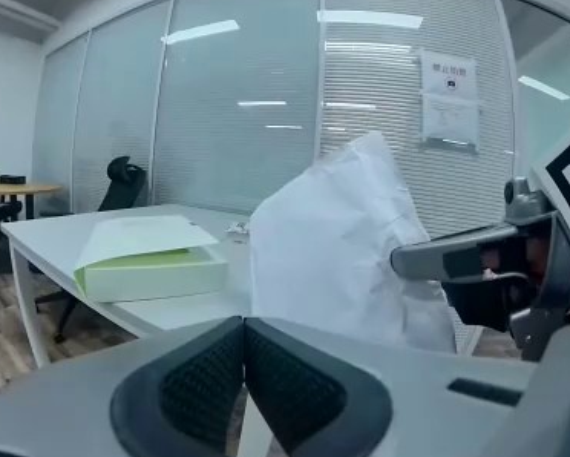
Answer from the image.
Operator: I'm checking: the spot at pixel (77, 147) further than 0.7 m from the camera?
Robot: yes
Operator: Is the spot at pixel (265, 100) further back in the scene than the spot at pixel (147, 184)?
Robot: no
Operator: The spot at pixel (302, 397) is less than 0.055 m from camera, true?
Robot: no
Operator: Please report the distance between the lens and the spot at pixel (212, 101).
Robot: about 1.24 m
Operator: What's the camera-distance offset of the spot at pixel (89, 210) beyond the spot at pixel (405, 154)?
Robot: about 0.45 m
Operator: The spot at pixel (265, 100) and the spot at pixel (89, 210): distance?
Robot: about 1.75 m
Operator: How far off is the spot at pixel (147, 184) from the spot at pixel (77, 147)?
Robot: about 1.01 m
